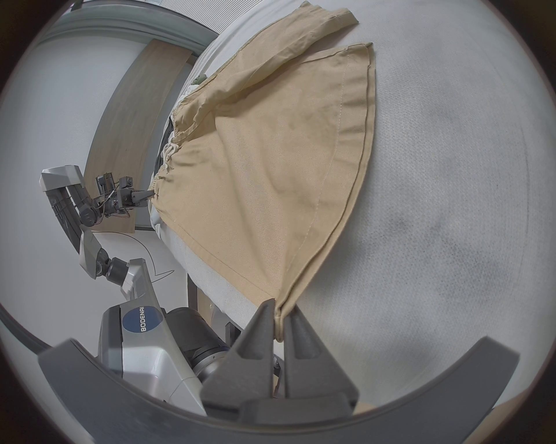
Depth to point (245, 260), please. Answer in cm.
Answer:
14.6
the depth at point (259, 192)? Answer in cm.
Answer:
13.6
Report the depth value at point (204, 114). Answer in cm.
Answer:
21.5
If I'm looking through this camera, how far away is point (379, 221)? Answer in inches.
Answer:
3.2
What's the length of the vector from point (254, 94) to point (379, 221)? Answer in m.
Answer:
0.206
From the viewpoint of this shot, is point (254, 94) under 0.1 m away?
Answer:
No.
